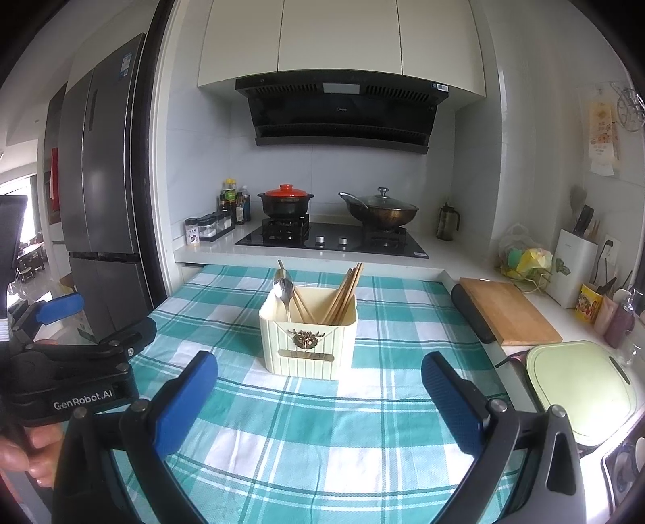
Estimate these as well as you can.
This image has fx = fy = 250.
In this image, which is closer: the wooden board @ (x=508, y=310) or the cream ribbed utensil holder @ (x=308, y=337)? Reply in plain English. Of the wooden board @ (x=508, y=310) and the cream ribbed utensil holder @ (x=308, y=337), the camera is closer to the cream ribbed utensil holder.
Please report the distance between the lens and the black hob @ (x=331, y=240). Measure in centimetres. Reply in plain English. Measured from the camera, the black hob @ (x=331, y=240) is 101.4 cm away.
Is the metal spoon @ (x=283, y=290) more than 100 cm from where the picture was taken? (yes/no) no
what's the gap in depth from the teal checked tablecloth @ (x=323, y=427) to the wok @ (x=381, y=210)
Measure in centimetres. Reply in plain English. In this image, the wok @ (x=381, y=210) is behind the teal checked tablecloth @ (x=323, y=427) by roughly 57.0 cm.
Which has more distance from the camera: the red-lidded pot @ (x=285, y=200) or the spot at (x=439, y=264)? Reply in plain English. From the camera's viewpoint, the farther of the spot at (x=439, y=264) and the red-lidded pot @ (x=285, y=200) is the red-lidded pot @ (x=285, y=200).
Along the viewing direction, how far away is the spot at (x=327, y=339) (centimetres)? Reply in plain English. The range from the camera to the spot at (x=327, y=339) is 38.8 cm.
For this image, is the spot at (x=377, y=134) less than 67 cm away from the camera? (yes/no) no
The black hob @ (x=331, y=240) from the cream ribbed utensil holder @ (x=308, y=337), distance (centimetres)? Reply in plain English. In the real scene, the black hob @ (x=331, y=240) and the cream ribbed utensil holder @ (x=308, y=337) are separated by 67.9 cm, point to point.
